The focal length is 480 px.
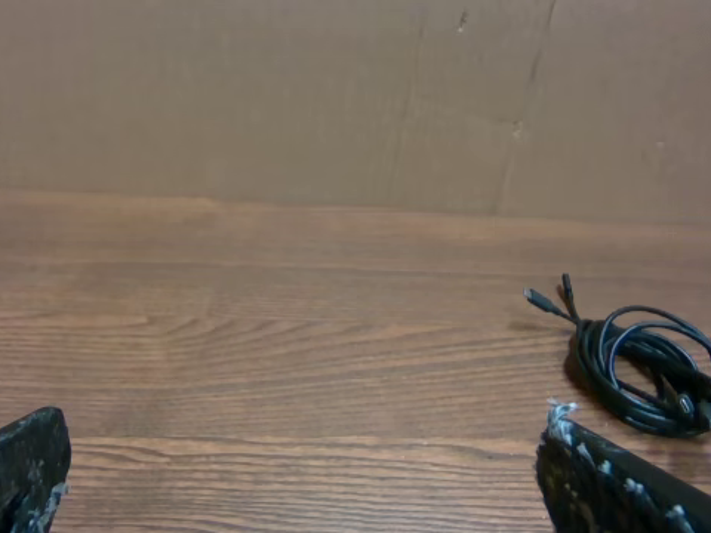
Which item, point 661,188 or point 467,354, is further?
point 661,188

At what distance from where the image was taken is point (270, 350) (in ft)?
1.201

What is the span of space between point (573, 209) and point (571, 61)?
197 millimetres

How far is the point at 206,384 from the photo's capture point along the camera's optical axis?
32.5cm

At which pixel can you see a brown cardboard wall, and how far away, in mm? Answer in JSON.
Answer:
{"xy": [282, 89], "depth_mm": 546}

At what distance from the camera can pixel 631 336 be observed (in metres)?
0.403

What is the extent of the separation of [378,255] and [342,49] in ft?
0.767

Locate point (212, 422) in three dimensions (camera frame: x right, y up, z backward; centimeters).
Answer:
(-9.1, -9.9, -29.8)

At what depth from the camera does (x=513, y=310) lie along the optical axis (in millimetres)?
463

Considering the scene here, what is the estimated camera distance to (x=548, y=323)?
451mm

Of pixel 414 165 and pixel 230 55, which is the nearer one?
pixel 230 55

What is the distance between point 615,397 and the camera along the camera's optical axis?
0.352 m

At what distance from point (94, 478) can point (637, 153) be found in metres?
0.703

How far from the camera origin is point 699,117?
646 mm

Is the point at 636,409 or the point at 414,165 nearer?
the point at 636,409

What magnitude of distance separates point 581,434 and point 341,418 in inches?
9.72

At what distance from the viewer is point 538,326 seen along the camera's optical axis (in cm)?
44.4

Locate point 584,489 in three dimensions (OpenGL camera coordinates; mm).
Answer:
(38, -38, -84)
